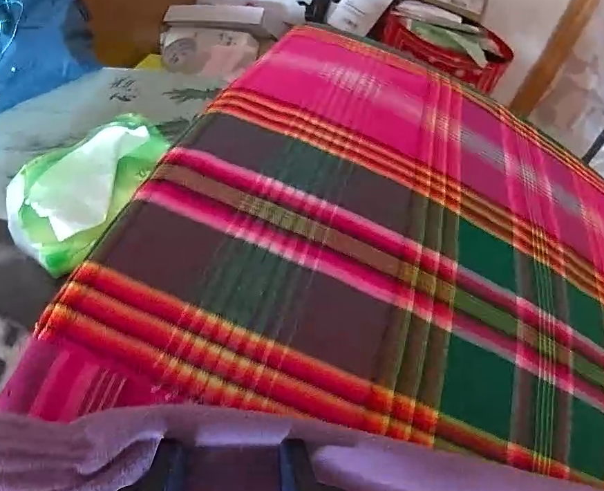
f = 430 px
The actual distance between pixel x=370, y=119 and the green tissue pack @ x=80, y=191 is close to 19.2 centimeters.
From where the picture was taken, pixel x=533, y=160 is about 29.1 centimeters away.
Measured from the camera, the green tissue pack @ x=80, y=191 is 26.1 centimeters away.
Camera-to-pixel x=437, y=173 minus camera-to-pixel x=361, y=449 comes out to 12.5 centimeters.
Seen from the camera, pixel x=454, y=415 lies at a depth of 14.6 centimeters.
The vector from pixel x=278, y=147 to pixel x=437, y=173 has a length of 9.1 centimeters.
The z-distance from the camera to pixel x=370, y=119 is 24.8 centimeters.
